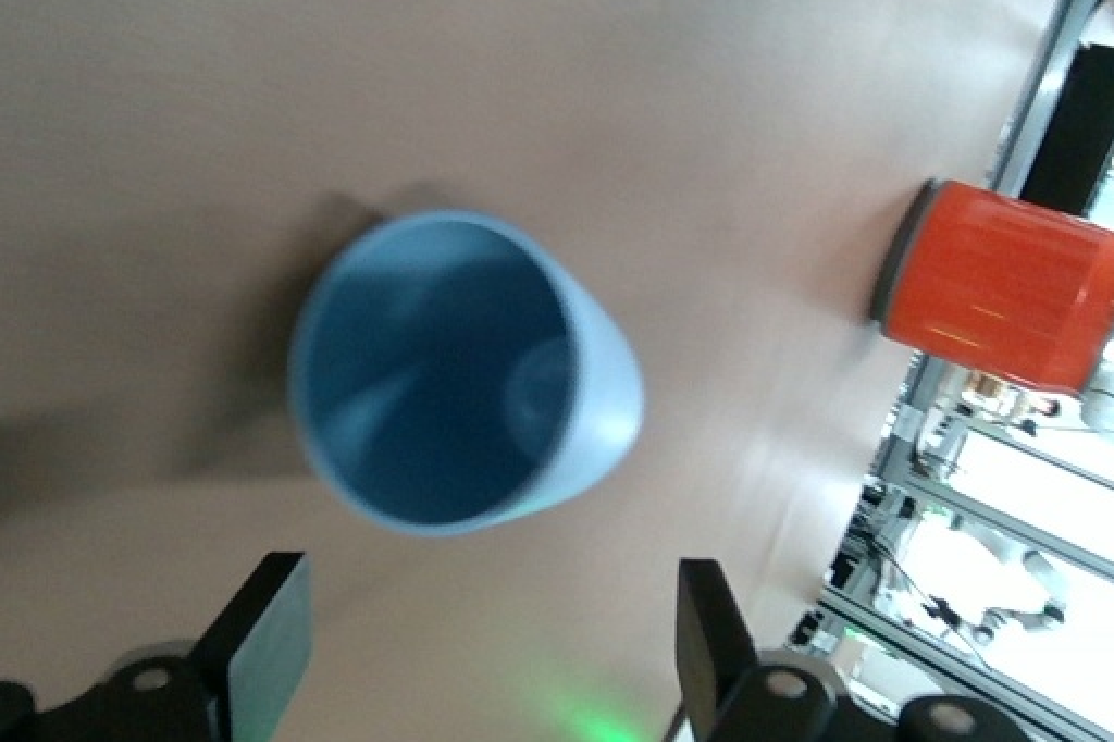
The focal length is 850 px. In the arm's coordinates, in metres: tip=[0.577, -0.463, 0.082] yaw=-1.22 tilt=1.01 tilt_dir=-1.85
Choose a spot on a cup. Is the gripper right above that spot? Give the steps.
Cup: pixel (458, 371)
Spot straight below the gripper: (218, 431)
Gap right in the image ≈ 0.080 m
Gap up in the image ≈ -0.032 m (measured parallel to the ground, though from here the point appears above the landing spot)
Image right, in the arm's axes = (cos(yaw), sin(yaw)) = (cos(-1.22), sin(-1.22)) = (0.344, -0.939)
Image up, in the arm's axes = (-sin(yaw), cos(yaw)) = (0.939, 0.344)
Move = gap right × image right + gap up × image up = 0.080 × (0.344, -0.939) + (-0.032) × (0.939, 0.344) = (-0.003, -0.086) m
Target = tip + move = (0.577, -0.463) + (-0.003, -0.086) = (0.574, -0.549) m
Length of the move = √((-0.003)² + (-0.086)²) = 0.086 m
Lined up (within 0.02 m)? 0.086 ≥ 0.02, so no
